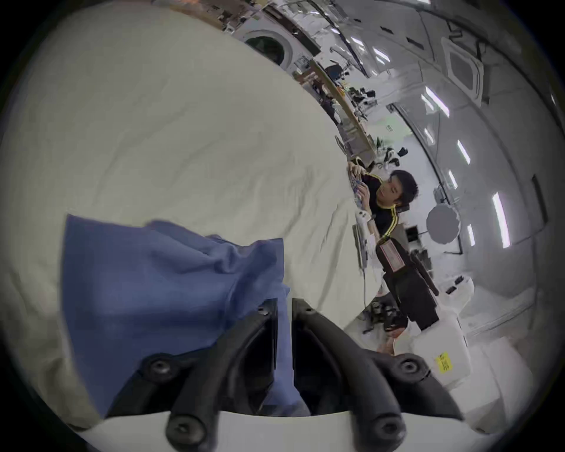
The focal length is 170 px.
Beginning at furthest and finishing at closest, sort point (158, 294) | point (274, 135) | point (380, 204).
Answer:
point (380, 204) > point (274, 135) > point (158, 294)

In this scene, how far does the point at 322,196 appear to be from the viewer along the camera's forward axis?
441mm

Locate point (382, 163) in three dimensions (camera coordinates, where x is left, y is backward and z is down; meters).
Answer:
(-2.404, -3.393, -1.512)

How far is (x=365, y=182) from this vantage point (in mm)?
1040

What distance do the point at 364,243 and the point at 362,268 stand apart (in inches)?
4.59

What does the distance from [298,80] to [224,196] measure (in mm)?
1578

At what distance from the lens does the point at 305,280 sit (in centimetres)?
28.5

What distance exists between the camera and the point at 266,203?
26.4 centimetres

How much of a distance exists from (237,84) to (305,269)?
0.446 m

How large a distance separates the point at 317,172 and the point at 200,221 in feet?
1.244

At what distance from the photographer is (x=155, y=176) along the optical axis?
0.460 feet

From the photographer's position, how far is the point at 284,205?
0.977ft

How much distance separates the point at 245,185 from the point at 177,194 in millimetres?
104

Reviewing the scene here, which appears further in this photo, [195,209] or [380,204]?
[380,204]

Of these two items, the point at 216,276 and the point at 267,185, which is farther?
the point at 267,185

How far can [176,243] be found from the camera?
13.9 cm

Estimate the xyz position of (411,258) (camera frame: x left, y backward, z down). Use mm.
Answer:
(-164, -171, 41)

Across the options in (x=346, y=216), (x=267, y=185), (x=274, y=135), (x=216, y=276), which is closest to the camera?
(x=216, y=276)

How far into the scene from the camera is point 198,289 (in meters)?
0.141

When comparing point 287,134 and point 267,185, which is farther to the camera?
point 287,134

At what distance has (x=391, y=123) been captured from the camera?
3810 millimetres

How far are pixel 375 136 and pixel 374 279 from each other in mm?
5133

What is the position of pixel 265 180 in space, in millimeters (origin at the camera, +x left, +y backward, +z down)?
(29, -278, -78)
